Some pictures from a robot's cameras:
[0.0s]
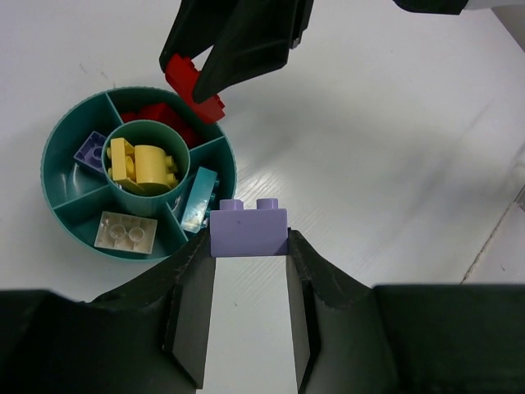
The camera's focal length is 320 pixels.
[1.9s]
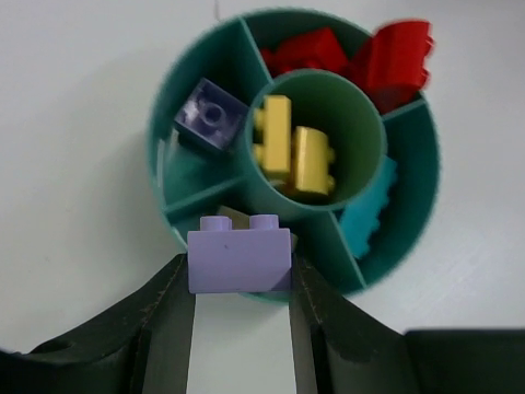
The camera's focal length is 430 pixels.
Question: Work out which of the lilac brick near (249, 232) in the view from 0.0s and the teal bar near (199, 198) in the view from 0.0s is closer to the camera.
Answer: The lilac brick

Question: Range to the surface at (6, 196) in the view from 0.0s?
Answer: ~11.8 in

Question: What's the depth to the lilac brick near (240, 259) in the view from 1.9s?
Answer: ~5.1 in

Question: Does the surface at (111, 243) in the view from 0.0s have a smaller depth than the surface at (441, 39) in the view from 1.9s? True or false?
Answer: True

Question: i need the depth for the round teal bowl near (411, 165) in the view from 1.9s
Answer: ~9.5 in

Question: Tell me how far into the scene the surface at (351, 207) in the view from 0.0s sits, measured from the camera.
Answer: ~16.8 in

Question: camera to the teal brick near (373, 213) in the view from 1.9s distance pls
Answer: ~9.7 in

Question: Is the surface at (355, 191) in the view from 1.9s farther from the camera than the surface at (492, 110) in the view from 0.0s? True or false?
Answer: False

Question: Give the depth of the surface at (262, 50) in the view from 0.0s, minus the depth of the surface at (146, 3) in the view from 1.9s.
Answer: -2.5 in

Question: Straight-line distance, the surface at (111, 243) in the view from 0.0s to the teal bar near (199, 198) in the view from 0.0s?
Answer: ~3.3 in

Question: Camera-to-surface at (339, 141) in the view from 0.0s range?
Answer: ~17.7 in

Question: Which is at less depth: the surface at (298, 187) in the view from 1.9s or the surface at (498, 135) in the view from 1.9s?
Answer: The surface at (298, 187) in the view from 1.9s

